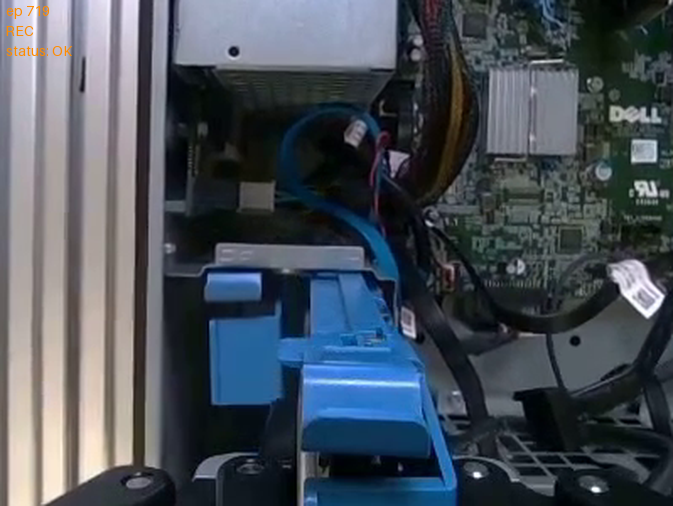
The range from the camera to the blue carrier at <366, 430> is 11 cm.
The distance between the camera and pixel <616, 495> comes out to 11 cm.
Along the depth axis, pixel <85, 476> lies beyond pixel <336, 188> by 9 cm.
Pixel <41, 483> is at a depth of 36 cm.
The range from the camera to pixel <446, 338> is 23 cm.
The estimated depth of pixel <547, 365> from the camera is 36 cm.
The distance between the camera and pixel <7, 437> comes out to 35 cm.
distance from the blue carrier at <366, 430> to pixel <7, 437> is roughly 31 cm
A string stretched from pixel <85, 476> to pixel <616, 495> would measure 32 cm.
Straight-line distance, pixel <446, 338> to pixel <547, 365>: 14 cm.
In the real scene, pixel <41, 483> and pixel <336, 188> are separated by 24 cm, point to point.
